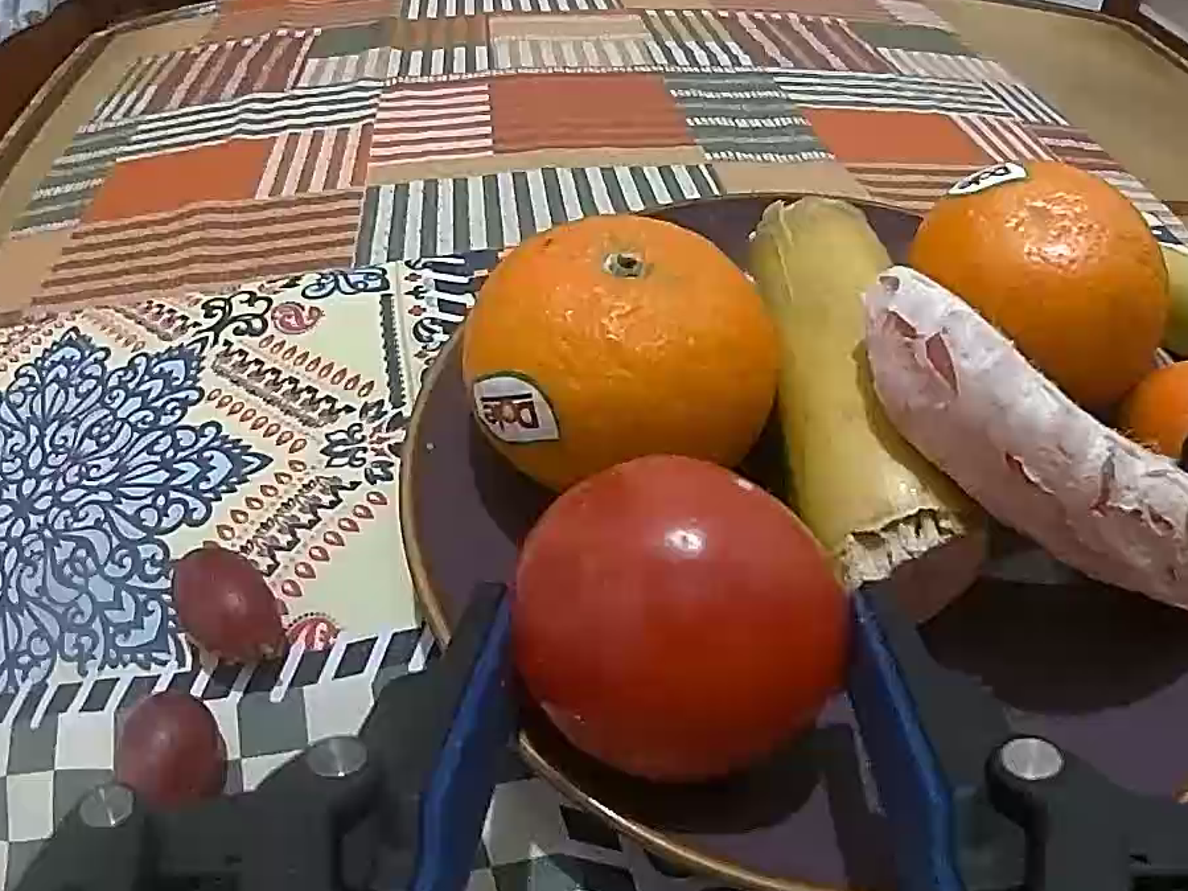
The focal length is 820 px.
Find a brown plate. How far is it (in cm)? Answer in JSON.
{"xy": [1137, 686], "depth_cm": 13.8}
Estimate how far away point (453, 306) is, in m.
0.231
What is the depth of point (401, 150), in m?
0.662
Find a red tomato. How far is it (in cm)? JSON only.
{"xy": [674, 608], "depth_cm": 9.7}
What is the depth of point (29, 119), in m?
0.685
